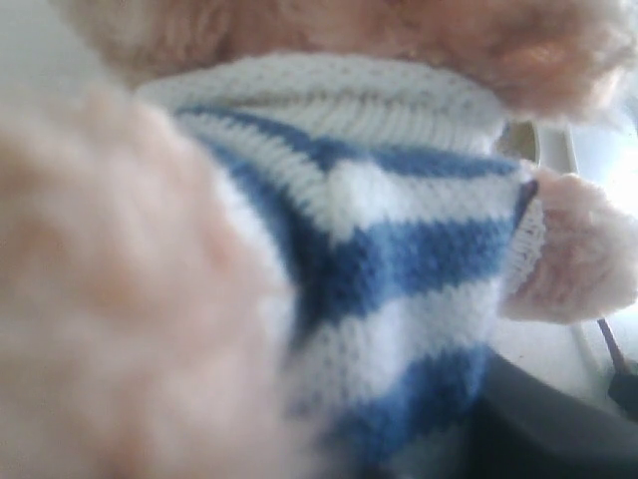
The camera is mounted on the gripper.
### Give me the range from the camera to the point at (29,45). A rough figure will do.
It's roughly 10in from the lens.

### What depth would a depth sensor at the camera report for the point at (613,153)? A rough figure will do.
It's roughly 21in from the lens.

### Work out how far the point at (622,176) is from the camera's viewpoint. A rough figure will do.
Close to 21in.

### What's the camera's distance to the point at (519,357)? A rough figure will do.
13in, roughly.

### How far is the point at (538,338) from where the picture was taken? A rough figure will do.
It's 14in away.

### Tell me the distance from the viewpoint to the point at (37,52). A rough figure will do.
10in, roughly.

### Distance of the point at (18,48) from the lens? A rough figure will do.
Roughly 10in from the viewpoint.

